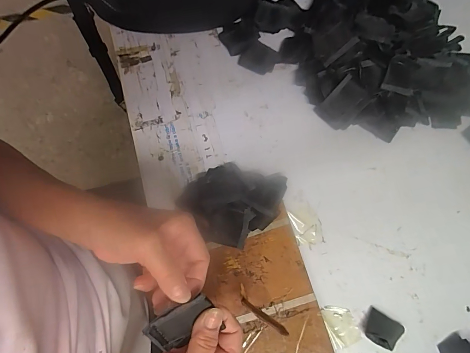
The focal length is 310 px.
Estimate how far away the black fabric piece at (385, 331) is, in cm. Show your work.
Edge pixels: (364, 315), (401, 337)
Real span ≈ 5.4 cm
Apparent span = √((401 - 364)² + (337 - 315)²) = 43 px
Distance = focal length · real span / apparent span = 310 · 5.4 / 43 = 38.9 cm
